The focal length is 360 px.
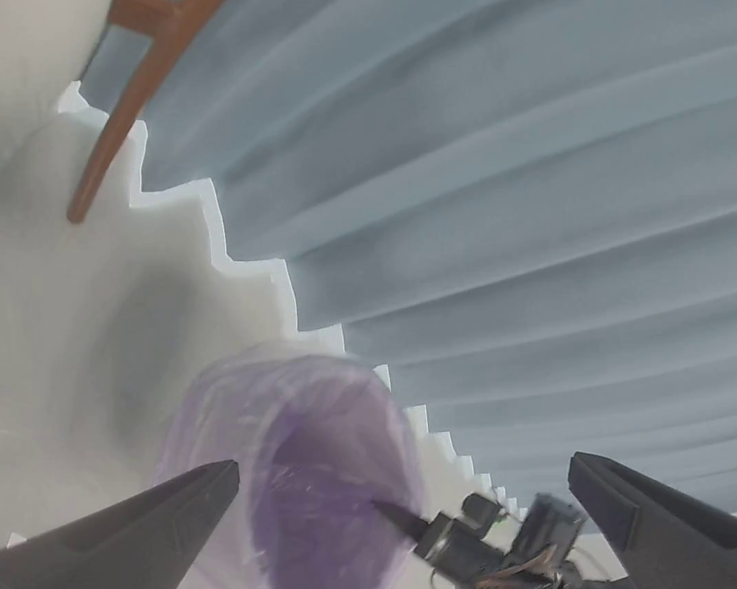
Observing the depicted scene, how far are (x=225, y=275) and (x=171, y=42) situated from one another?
47.5cm

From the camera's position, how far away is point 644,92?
11.60 inches

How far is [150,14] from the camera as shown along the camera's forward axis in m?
0.185

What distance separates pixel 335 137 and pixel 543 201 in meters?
0.305

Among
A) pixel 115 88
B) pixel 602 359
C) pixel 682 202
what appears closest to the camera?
pixel 682 202

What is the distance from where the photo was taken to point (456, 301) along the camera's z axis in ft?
2.166

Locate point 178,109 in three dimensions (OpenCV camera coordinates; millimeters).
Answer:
(-282, -268, 455)

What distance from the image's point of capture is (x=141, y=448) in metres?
0.453

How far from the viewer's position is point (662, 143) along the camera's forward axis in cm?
35.5

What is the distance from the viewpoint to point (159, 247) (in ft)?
1.799

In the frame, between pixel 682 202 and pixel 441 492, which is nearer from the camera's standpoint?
pixel 682 202

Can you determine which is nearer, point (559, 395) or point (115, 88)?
point (115, 88)

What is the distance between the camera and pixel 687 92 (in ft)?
0.955

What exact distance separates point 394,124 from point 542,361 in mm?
569

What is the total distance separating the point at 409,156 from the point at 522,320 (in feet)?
1.148

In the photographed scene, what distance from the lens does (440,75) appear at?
385 millimetres

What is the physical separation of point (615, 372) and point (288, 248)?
2.297 ft

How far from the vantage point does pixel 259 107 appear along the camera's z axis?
0.430 meters

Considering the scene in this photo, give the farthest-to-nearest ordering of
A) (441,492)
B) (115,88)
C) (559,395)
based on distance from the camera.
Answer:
(441,492) > (559,395) > (115,88)

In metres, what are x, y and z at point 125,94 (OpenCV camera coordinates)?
(-0.222, -0.177, 0.261)

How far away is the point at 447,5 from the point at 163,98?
0.440m

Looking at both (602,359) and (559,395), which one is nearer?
(602,359)

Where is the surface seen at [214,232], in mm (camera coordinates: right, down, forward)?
(-289, -115, 639)
